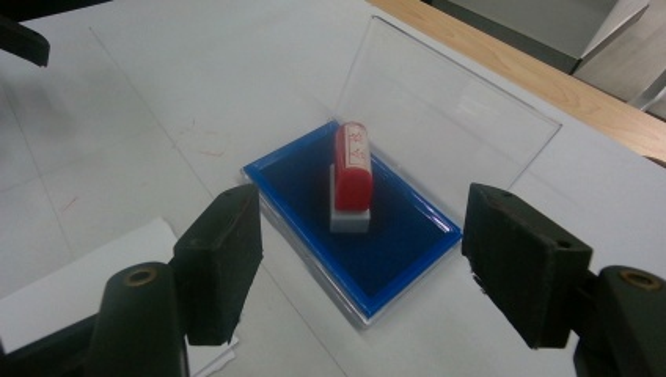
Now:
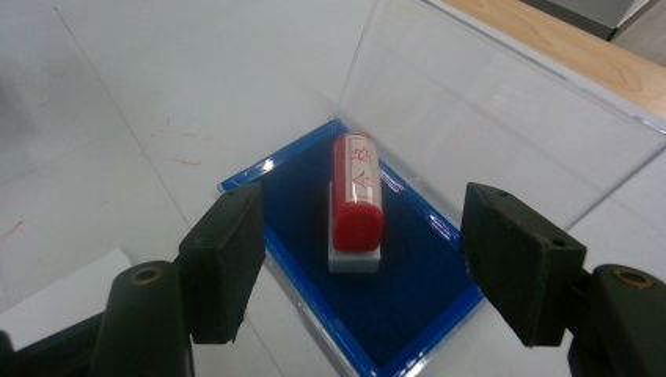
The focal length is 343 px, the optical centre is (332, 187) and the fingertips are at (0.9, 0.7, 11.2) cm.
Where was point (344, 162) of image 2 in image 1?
[344, 142]
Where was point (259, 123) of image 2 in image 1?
[270, 124]
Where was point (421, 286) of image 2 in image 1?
[401, 242]
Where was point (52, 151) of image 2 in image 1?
[96, 144]
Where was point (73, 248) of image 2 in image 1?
[120, 219]
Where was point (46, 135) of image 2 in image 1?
[90, 131]
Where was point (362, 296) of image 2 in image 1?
[355, 248]
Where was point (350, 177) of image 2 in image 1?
[349, 151]
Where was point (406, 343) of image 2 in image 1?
[389, 280]
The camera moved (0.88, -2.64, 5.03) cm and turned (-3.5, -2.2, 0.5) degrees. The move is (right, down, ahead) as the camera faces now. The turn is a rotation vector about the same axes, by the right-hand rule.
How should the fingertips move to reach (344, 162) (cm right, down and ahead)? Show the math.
In image 1: (344, 142)
Lens distortion: small
Without the rotation = (344, 142) rotated by (3.5, 2.2, -0.5) degrees = (357, 120)
Parallax in y = 120 - 162 = -42 px
Pixels from centre = 120 - 187 = -67 px
Depth = (focal length × move down - pixels from centre × move ahead) / parallax = (343 × (-2.64) - (-67) × 5.03) / (-42) = (-905.52 - (-337.01)) / (-42) = -568.51 / (-42) = 13.5 cm
Right of the camera = (x - centre x) × depth / focal length = (344 - 332) × 13.5 / 343 = 0.5 cm
Down from the camera = (y - centre y) × depth / focal length = (162 - 187) × 13.5 / 343 = -1.0 cm
From the fingertips = (right, down, depth) - fingertips = (0.5, -1.0, 13.5) - (0.9, 0.7, 11.2) = (-0.4, -1.7, 2.3) cm
Between the fingers? no
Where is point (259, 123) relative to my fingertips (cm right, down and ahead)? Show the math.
In image 1: (270, 124)
Lens distortion: small
Without the rotation = (270, 124) rotated by (3.5, 2.2, -0.5) degrees = (282, 103)
Parallax in x = 282 - 259 = 23 px
Pixels from centre = 282 - 332 = -50 px
Depth = (focal length × move right - pixels from centre × move ahead) / parallax = (343 × 0.88 - (-50) × 5.03) / 23 = (301.84 - (-251.5)) / 23 = 553.34 / 23 = 24.1 cm
Right of the camera = (x - centre x) × depth / focal length = (259 - 332) × 24.1 / 343 = -5.1 cm
Down from the camera = (y - centre y) × depth / focal length = (123 - 187) × 24.1 / 343 = -4.5 cm
From the fingertips = (right, down, depth) - fingertips = (-5.1, -4.5, 24.1) - (0.9, 0.7, 11.2) = (-6.0, -5.2, 12.9) cm
Between the fingers? no
